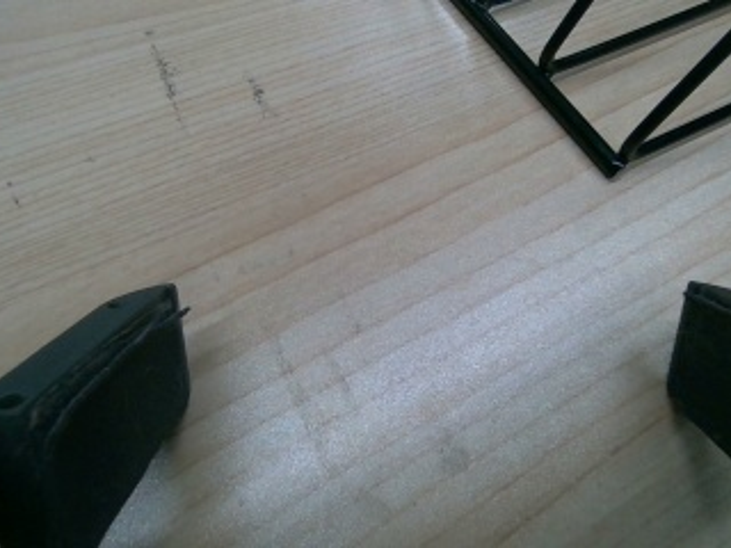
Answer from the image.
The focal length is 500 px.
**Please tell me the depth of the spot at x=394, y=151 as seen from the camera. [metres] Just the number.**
0.123

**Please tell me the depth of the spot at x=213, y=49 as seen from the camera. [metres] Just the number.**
0.142

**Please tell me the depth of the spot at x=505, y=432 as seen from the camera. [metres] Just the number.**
0.093

